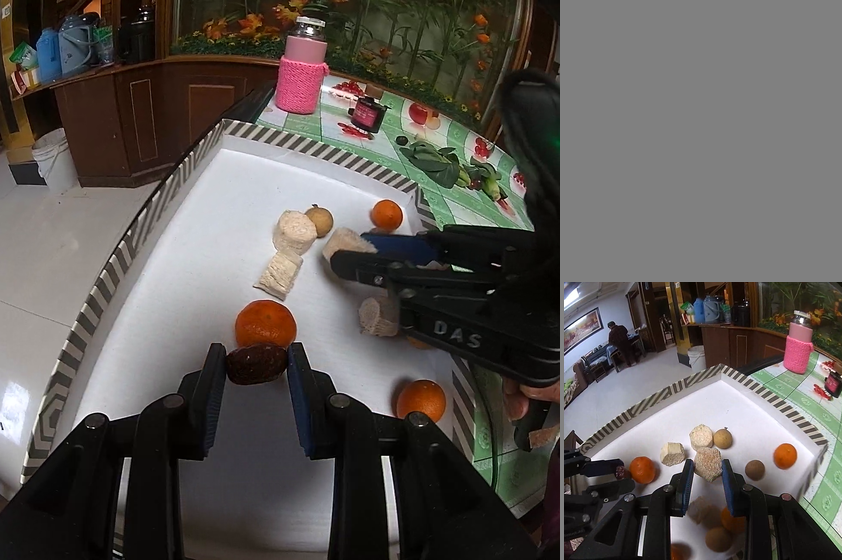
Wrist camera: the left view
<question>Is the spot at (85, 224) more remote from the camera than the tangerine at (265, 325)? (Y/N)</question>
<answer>Y</answer>
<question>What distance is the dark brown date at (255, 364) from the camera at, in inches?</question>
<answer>4.4 inches from the camera.</answer>
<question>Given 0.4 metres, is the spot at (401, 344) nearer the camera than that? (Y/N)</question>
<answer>Y</answer>
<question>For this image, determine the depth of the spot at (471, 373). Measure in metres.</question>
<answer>Roughly 0.131 metres from the viewpoint.</answer>
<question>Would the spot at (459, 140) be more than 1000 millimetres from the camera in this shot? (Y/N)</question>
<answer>N</answer>
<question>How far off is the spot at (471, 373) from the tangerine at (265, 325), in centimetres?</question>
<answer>Somewhere around 13.7 centimetres.</answer>
